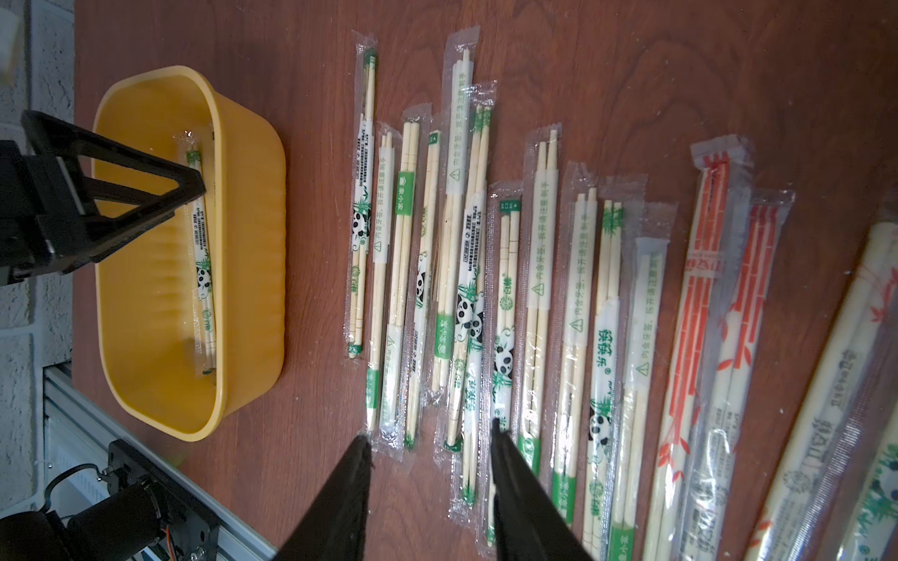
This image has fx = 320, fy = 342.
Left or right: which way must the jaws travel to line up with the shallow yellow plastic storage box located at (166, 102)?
Left

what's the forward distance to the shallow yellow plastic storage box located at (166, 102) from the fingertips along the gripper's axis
Approximately 21.9 cm

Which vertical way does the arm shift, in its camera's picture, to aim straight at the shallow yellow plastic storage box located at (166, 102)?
Up

